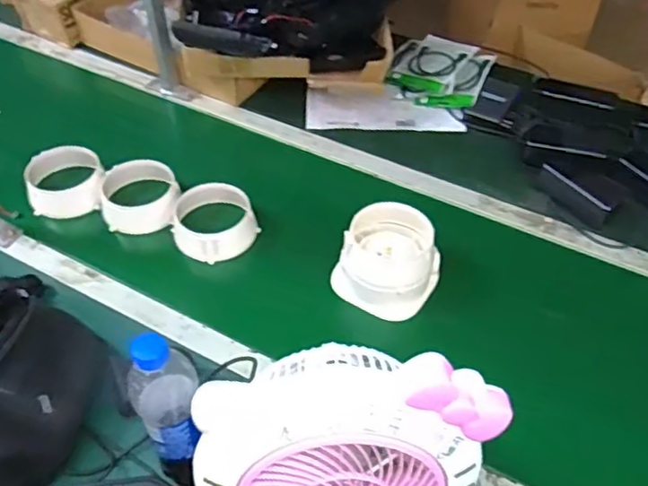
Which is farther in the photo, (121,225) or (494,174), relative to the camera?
(494,174)

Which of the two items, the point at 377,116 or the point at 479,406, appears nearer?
the point at 479,406

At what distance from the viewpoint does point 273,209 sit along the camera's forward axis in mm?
1070

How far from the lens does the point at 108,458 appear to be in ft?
2.272

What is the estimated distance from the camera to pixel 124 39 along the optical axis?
1251 millimetres

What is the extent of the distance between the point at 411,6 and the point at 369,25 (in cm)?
143.2

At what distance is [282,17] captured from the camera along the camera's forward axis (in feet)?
3.440

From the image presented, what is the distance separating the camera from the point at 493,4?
212.2cm

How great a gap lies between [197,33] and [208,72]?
0.066m

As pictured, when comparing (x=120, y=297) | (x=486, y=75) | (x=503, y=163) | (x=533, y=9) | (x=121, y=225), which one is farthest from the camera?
(x=533, y=9)

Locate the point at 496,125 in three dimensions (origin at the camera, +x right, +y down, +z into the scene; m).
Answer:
(0.309, -0.211, 1.089)

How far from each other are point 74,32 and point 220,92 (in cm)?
37.6

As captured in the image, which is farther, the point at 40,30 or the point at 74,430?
the point at 40,30

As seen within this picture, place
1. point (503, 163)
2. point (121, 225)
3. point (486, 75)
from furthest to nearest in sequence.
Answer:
point (486, 75), point (503, 163), point (121, 225)

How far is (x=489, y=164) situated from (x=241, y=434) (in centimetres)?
71.6

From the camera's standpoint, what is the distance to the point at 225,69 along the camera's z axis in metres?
1.052

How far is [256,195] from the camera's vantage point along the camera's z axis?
1072 mm

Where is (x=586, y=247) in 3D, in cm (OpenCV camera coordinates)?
(39.3, 0.7, 90.9)

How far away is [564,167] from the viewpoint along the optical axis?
980mm

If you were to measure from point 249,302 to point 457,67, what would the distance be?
1.985 feet

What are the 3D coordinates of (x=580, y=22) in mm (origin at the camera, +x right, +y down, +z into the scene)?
(855, -735, 2028)

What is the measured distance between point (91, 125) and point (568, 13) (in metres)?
1.637

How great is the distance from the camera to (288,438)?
0.488m
